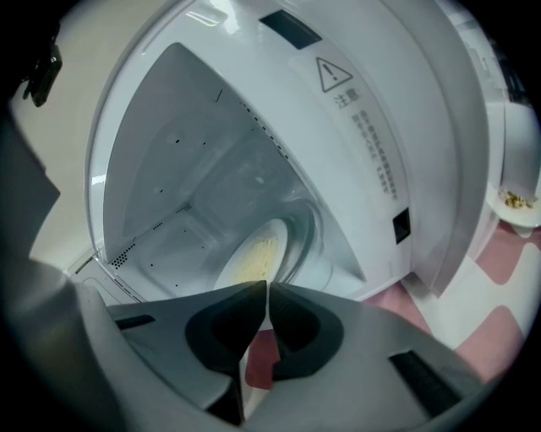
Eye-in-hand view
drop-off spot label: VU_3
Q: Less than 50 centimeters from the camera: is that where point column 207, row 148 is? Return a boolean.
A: true
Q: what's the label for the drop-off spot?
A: VU_3
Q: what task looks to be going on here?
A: putting food in or taking it out of a microwave
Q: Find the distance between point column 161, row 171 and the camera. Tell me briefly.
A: About 14.5 centimeters from the camera.
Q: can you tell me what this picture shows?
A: a gripper's view of an open white microwave with a plate of pale food inside, above a pink and white checked surface.
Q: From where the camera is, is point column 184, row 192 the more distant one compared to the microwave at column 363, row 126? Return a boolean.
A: true
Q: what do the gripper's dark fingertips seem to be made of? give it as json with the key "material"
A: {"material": "rubber or plastic"}
